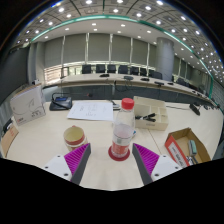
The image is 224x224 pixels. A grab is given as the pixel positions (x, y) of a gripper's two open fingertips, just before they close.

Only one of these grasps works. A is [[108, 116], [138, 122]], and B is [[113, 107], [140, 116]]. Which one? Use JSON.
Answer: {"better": "B", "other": "misses"}

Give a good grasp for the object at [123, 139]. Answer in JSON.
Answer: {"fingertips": [[112, 110], [140, 114]]}

